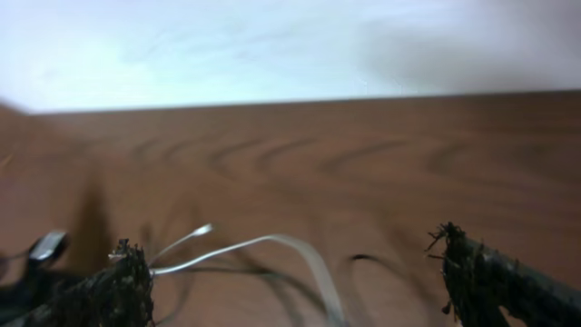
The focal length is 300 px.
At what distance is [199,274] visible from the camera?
43.6cm

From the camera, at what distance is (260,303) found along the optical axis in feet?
1.259

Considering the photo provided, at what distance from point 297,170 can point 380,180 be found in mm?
118

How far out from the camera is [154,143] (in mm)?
577

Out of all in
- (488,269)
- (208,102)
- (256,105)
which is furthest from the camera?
(208,102)

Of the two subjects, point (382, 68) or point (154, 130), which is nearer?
point (382, 68)

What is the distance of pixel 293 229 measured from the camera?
400mm

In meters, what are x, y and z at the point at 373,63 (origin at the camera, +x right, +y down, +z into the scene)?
(0.108, -0.125, 0.370)

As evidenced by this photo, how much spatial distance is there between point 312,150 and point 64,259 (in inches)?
21.26

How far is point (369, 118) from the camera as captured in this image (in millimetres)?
409

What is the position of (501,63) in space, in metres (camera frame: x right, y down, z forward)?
(0.240, -0.111, 0.327)

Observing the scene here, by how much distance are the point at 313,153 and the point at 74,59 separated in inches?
18.06

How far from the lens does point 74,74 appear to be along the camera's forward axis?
0.569 meters

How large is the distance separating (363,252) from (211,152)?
0.299m

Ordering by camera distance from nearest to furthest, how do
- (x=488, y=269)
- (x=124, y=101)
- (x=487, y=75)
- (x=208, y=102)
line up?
(x=488, y=269) < (x=487, y=75) < (x=208, y=102) < (x=124, y=101)

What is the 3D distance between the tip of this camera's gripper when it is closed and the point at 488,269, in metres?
0.055

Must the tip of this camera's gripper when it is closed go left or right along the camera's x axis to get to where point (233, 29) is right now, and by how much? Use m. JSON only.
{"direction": "left", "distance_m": 0.068}

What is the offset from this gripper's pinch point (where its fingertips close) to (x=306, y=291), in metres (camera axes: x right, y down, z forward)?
(0.023, 0.125, 0.271)

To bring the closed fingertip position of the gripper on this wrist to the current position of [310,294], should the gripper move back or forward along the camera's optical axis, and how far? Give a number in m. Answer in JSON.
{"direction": "forward", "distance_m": 0.267}

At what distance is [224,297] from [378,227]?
0.757 ft

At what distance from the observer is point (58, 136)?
740mm

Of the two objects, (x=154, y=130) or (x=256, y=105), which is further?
(x=154, y=130)

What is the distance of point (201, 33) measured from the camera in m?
0.390

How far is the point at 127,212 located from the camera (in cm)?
54.4

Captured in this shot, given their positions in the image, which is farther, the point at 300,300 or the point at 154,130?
the point at 154,130

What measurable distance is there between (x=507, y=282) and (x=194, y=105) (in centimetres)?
56.7

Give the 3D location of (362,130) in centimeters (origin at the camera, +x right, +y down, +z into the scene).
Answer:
(10.3, -4.4, 40.7)
